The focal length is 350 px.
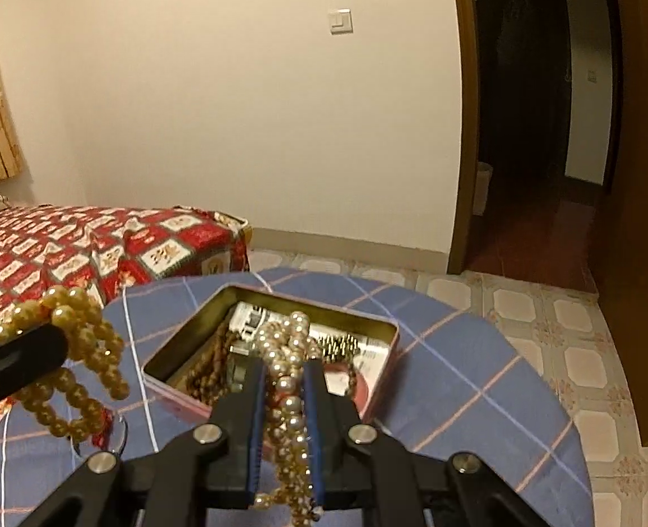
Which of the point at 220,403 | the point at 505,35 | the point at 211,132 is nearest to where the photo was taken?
the point at 220,403

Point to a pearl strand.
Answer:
(290, 404)

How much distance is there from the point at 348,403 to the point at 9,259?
0.96 m

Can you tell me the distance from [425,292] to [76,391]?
137.7cm

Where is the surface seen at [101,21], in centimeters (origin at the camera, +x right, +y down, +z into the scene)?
(-114.4, -137.0, 123.2)

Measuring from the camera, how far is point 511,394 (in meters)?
0.26

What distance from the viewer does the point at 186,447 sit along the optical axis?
66 millimetres

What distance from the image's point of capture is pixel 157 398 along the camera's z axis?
0.29m

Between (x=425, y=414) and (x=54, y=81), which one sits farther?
(x=54, y=81)

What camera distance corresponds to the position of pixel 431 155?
1.24 m

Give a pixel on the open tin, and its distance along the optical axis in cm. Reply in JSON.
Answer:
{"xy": [383, 334], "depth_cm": 32.2}

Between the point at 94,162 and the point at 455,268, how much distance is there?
2.19 m

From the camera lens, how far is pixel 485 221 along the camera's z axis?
1898 mm

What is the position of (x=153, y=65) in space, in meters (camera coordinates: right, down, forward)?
(-0.798, -0.998, 1.340)

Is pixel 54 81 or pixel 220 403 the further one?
pixel 54 81

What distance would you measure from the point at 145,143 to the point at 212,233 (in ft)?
4.52

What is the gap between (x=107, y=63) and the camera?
137.5 centimetres

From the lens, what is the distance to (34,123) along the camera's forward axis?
1.50 meters

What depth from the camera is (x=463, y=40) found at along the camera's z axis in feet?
3.12
